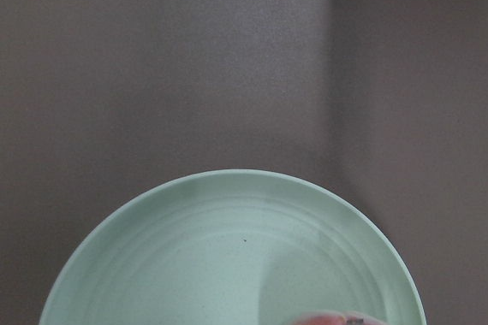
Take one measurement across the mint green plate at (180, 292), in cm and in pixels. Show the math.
Physical size ≈ 20.2 cm
Edge pixels: (59, 277), (410, 277)
Apparent size = 410 − 59 = 351 px
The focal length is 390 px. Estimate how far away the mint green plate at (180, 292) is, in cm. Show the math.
Distance from the camera = focal length × physical size / apparent size = 390 × 20.2 / 351 = 22.4 cm
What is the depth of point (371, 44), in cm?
27.2
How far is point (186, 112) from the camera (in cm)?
25.6
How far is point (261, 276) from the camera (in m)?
0.254
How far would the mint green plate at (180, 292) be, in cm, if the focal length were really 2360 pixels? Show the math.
Distance from the camera = focal length × physical size / apparent size = 2360 × 20.2 / 351 = 135.8 cm
